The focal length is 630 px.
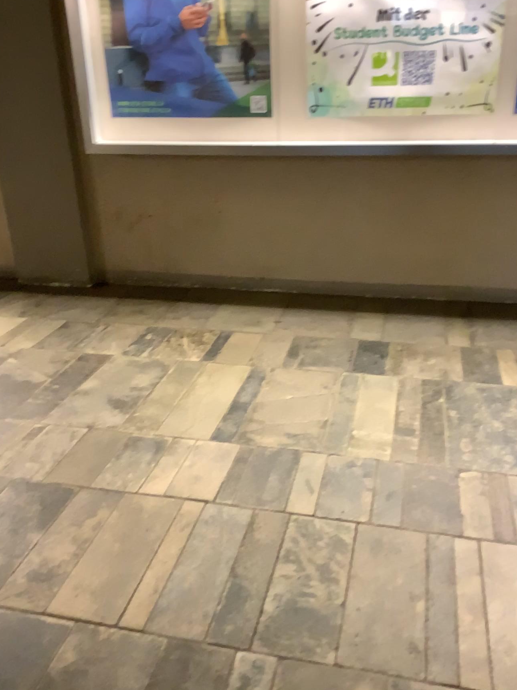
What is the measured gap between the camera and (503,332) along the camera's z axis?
285 cm

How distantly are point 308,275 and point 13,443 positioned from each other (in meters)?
1.79

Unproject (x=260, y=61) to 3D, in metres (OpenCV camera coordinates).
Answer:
(0.01, -1.33, 2.96)

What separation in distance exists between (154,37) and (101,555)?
96.4 inches

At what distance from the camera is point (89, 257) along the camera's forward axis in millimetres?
3615

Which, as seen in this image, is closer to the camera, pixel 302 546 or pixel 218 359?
pixel 302 546

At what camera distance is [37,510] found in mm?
1816

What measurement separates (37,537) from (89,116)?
2345 millimetres

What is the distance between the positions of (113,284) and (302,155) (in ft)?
4.34

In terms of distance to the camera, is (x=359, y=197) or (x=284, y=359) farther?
(x=359, y=197)

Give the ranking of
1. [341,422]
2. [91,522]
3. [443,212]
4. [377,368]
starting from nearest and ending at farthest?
1. [91,522]
2. [341,422]
3. [377,368]
4. [443,212]

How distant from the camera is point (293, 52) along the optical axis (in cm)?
290

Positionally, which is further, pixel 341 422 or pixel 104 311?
pixel 104 311

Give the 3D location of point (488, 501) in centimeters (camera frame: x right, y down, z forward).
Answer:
(65, 44, 178)

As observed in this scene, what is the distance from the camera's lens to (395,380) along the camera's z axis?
2.47 m

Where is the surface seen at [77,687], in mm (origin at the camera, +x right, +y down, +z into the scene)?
(-367, 692, 1298)

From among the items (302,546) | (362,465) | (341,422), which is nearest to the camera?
(302,546)

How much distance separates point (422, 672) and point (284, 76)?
255 centimetres

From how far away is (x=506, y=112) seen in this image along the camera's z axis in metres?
2.79

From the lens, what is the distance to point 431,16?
8.88ft

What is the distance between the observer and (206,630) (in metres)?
1.42

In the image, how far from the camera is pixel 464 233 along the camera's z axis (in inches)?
122

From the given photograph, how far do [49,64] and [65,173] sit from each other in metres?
0.54
